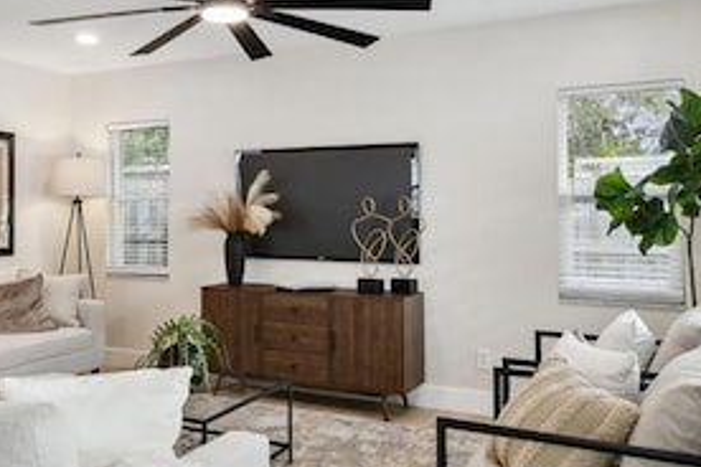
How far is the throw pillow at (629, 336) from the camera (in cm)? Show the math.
Endpoints: (601, 330), (652, 357)
Actual size ≈ 25.0 cm
Size in the image = √((652 − 601)² + (357 − 330)²) = 58 px
Focal length ≈ 740 px
Depth = focal length × actual size ÷ size in the image = 740 × 25.0 ÷ 58 = 319.0 cm
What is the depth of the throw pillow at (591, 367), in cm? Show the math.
Endpoints: (549, 349), (640, 380)
Actual size ≈ 35.2 cm
Size in the image = √((640 − 549)² + (380 − 349)²) = 96 px
Depth = focal length × actual size ÷ size in the image = 740 × 35.2 ÷ 96 = 271.3 cm
